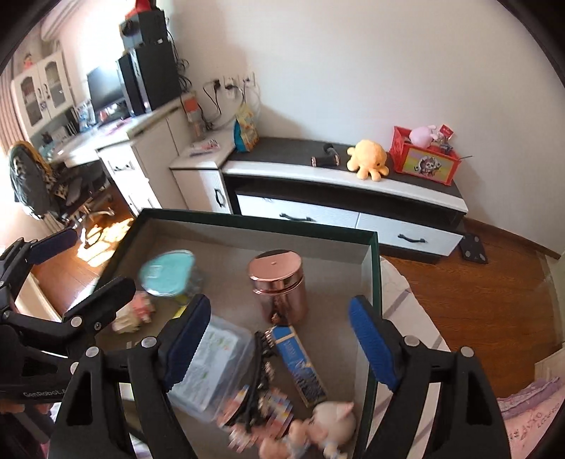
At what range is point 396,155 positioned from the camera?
0.887 m

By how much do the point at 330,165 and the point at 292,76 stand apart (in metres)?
0.501

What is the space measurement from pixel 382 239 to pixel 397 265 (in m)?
0.184

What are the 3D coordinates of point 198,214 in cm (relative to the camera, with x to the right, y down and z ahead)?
(-9.0, -3.0, 23.2)

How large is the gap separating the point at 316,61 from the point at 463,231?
1.088 m

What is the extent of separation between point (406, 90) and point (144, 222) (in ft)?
3.837

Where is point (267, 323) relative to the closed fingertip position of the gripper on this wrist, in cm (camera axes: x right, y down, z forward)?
(-1.2, 4.1, 7.0)

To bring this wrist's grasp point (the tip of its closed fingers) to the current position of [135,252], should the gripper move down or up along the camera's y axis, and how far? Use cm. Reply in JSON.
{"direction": "up", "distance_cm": 2.3}

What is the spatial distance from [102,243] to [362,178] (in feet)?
5.814

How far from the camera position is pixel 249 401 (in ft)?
0.425

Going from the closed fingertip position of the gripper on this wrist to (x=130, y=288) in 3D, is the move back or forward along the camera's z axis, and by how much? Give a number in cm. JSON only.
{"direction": "back", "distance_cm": 2.2}

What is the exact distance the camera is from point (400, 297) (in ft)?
0.682

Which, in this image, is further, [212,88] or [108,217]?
[108,217]

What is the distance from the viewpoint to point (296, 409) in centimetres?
14.1

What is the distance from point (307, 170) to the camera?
892mm

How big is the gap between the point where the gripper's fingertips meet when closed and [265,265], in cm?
5.7

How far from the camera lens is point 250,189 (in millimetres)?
1023

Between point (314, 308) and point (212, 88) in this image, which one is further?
point (212, 88)

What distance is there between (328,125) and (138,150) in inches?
36.97

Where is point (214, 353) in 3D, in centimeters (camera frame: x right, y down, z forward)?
(-5.2, 9.1, 15.5)

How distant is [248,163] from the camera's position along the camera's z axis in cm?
96.6

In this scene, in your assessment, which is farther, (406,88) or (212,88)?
(212,88)

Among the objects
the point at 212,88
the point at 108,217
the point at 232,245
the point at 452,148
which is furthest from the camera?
the point at 108,217

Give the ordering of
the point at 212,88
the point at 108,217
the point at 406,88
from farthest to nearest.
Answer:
the point at 108,217
the point at 212,88
the point at 406,88

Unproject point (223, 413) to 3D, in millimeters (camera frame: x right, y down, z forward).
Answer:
(-44, 137, 129)

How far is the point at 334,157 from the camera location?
2.894 feet

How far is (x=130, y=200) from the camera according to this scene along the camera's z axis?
1009mm
